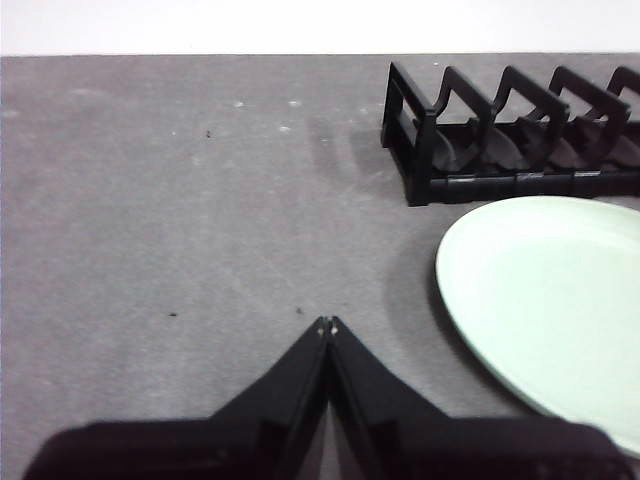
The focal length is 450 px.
Is the green plate near [551, 299] at a distance of less than 40 centimetres from the tips of the gripper fingers? Answer: Yes
